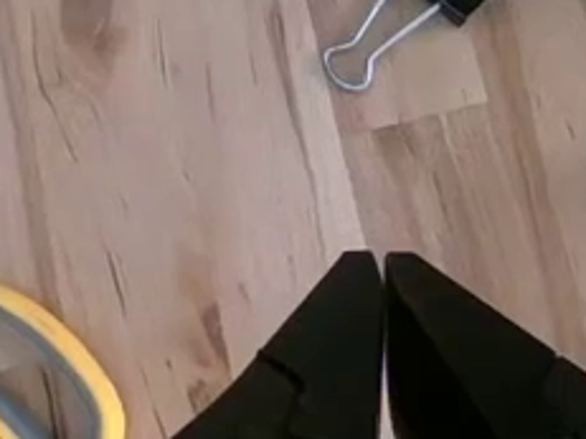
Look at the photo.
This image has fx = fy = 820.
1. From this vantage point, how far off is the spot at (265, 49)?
23.9 centimetres
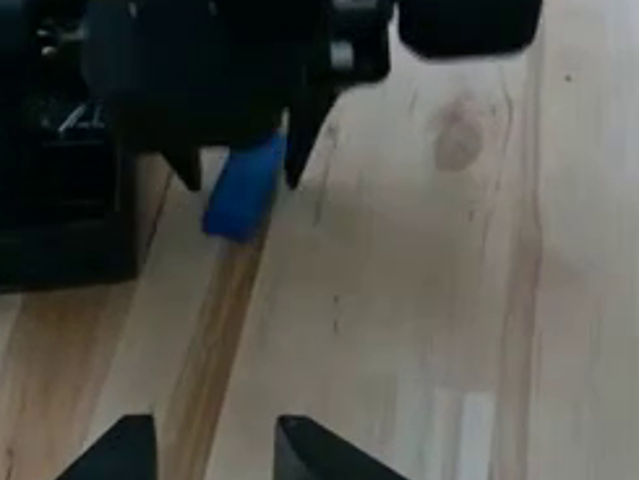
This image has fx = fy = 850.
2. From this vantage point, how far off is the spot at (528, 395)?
29.3 centimetres
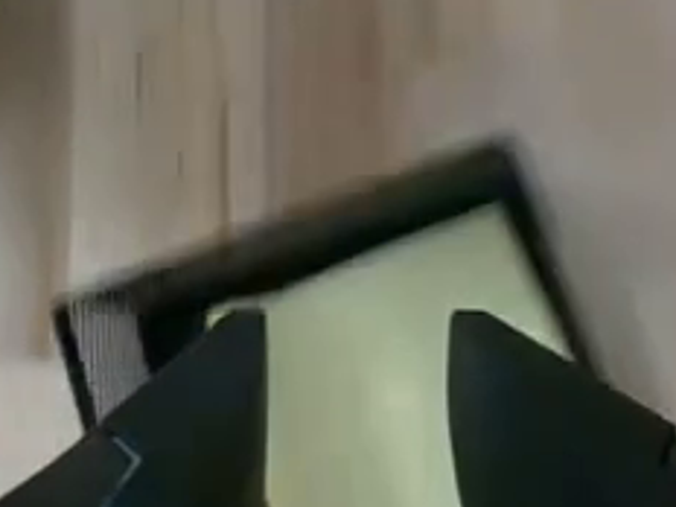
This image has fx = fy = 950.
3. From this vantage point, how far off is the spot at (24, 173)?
25.5 centimetres
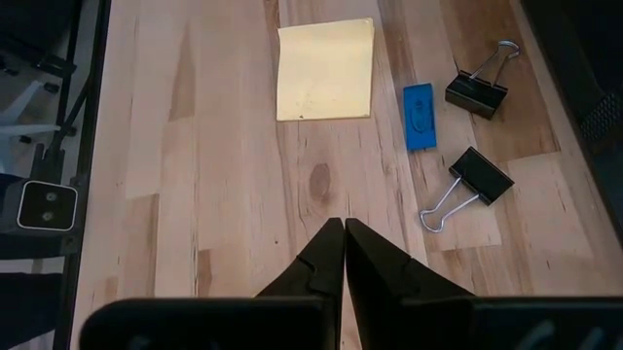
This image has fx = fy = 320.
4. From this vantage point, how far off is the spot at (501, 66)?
20.9 centimetres
